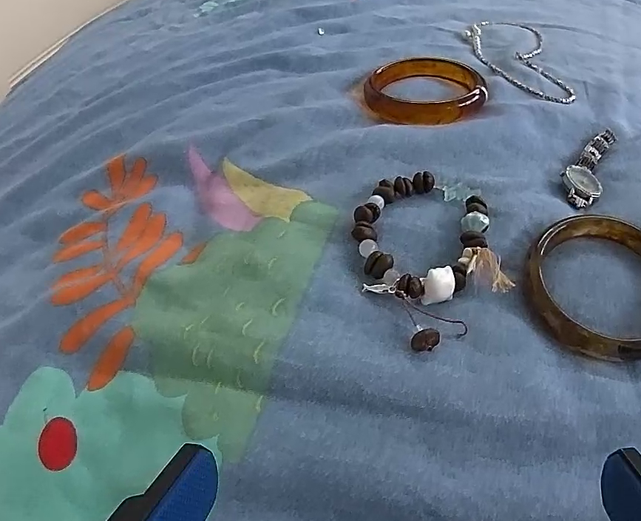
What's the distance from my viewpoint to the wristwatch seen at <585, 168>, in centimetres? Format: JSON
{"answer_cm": 21.5}
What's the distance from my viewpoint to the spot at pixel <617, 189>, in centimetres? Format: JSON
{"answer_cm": 20.3}
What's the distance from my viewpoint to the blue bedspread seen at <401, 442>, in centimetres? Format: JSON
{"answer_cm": 13.9}
